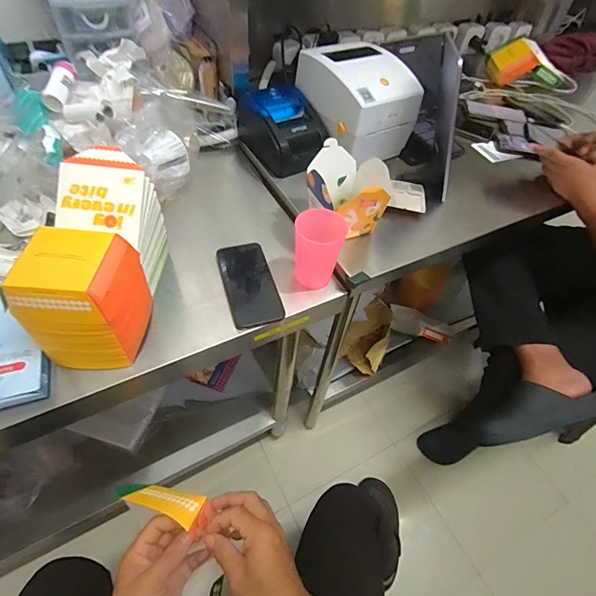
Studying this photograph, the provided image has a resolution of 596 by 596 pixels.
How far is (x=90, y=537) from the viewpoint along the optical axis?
3.346 ft

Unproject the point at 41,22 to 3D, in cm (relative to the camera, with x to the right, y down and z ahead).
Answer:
(-56.4, -60.5, 82.3)

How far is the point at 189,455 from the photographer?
101.8 cm

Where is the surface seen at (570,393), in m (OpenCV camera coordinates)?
(0.549, 0.193, 0.754)

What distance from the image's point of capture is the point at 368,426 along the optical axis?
1305 mm

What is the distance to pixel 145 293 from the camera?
1.651ft

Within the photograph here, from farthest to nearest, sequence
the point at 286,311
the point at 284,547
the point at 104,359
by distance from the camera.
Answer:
the point at 286,311 → the point at 104,359 → the point at 284,547

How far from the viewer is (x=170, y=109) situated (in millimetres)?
684

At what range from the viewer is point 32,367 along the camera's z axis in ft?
1.53

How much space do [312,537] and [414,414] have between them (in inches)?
29.08

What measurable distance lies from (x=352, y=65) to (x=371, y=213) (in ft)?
1.09

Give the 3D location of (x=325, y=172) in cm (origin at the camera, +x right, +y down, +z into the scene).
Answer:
(4.9, -22.2, 66.2)

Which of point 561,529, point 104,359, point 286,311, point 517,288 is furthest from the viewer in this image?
point 561,529

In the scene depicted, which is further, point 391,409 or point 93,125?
point 391,409

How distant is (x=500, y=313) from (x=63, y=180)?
0.87 m

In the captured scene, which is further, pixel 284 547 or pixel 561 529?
pixel 561 529

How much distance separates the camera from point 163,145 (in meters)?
0.63

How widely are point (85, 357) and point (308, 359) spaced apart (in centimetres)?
71.5

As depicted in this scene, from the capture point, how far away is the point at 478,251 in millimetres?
864

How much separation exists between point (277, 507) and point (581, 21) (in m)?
1.96

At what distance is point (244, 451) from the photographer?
120.0cm

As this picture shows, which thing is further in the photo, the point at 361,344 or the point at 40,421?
the point at 361,344

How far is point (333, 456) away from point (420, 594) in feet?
1.38
